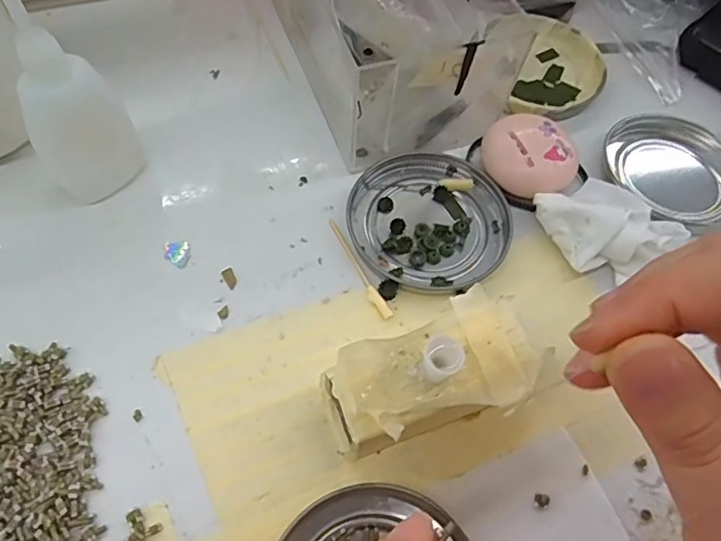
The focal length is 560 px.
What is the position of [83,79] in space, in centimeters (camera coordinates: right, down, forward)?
(-11.7, -8.1, 23.7)

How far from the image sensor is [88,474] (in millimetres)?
216

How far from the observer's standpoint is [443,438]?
0.756 feet

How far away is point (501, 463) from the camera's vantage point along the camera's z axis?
0.225m

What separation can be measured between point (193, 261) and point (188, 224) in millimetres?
21

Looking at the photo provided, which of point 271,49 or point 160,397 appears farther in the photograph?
point 271,49

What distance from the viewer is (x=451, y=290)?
26.3 cm

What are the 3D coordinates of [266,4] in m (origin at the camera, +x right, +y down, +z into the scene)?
(-0.059, -0.166, 0.350)

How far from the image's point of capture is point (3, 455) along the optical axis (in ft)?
0.706

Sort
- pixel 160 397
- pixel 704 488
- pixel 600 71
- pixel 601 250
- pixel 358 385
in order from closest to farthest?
pixel 704 488, pixel 358 385, pixel 160 397, pixel 601 250, pixel 600 71

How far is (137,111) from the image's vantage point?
0.996 ft

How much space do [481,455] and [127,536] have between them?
0.138 metres

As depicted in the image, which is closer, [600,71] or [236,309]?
[236,309]

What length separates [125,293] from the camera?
25.6cm

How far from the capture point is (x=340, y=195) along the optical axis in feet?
0.946

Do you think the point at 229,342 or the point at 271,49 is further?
the point at 271,49

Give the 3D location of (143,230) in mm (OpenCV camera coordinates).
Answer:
(-105, -19, 271)

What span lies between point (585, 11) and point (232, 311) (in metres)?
0.298

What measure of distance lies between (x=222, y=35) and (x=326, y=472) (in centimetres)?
26.2

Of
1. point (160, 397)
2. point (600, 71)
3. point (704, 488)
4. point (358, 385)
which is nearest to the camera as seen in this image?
point (704, 488)

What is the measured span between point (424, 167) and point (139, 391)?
0.176 m

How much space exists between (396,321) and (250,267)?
2.89 inches

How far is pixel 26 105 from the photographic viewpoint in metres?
0.230
